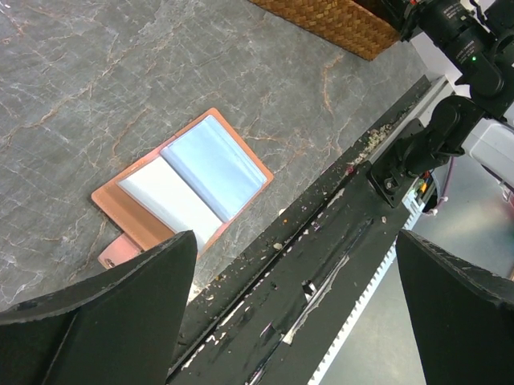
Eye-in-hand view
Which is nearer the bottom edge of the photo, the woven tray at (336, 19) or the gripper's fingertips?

The gripper's fingertips are nearer the bottom of the photo than the woven tray at (336, 19).

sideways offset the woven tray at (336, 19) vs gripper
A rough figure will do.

Just about 6 cm to the right.

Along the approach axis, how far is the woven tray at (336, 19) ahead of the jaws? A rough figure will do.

Around 43 cm to go.

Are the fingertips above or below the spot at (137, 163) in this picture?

The fingertips appear below the spot at (137, 163) in the picture.

